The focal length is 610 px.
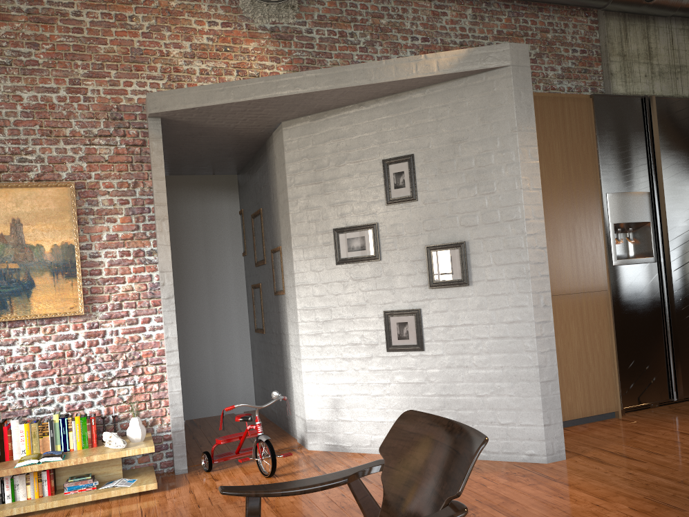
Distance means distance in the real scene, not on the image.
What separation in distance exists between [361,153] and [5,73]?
2893 mm

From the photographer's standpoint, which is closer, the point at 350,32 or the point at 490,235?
the point at 490,235

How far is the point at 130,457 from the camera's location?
4982 millimetres

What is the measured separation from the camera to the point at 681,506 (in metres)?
3.43

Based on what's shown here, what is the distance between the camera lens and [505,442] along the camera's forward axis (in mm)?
4581

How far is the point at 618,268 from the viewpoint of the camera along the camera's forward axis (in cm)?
572

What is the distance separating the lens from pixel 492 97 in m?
4.67

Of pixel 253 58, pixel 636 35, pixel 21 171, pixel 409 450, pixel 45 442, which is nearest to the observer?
pixel 409 450

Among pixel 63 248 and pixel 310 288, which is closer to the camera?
pixel 63 248

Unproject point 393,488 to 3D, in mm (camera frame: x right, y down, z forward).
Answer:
(214, 1002, 2640)

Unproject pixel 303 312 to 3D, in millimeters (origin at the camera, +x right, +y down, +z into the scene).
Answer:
(-369, 484, 5439)

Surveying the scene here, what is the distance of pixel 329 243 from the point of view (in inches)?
209

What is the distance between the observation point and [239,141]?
242 inches

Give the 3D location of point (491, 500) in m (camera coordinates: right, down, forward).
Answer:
(0.92, 1.51, 3.79)

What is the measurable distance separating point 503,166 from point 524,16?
295 centimetres

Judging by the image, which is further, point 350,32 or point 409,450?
point 350,32

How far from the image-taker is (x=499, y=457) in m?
4.60

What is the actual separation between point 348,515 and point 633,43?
6199 millimetres

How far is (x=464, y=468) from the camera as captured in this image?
2228mm

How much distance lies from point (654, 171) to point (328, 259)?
330 centimetres

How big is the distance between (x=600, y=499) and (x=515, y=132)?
8.46 feet

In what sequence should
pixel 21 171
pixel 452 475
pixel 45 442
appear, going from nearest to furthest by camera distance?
pixel 452 475 → pixel 45 442 → pixel 21 171

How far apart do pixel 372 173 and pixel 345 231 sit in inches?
21.1
